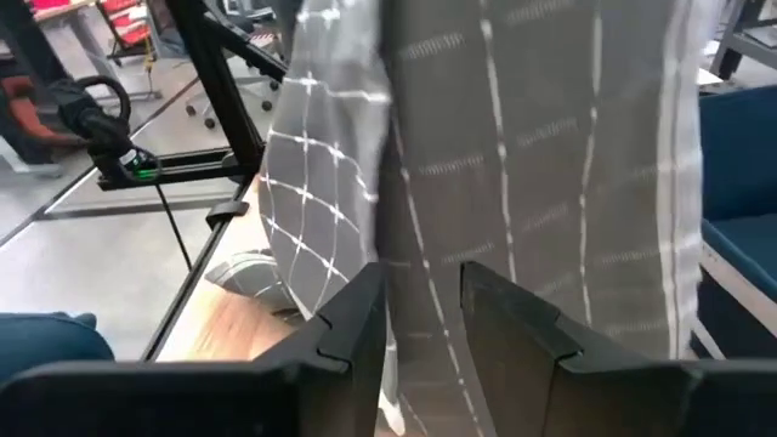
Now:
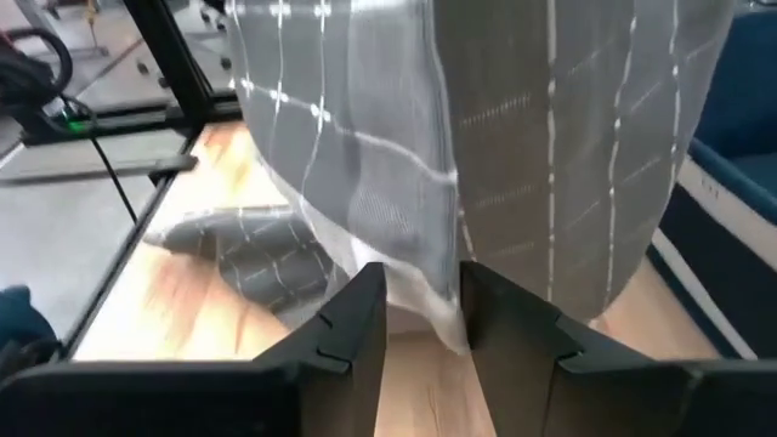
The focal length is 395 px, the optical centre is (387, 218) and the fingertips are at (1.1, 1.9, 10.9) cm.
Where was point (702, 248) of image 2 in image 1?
[721, 321]
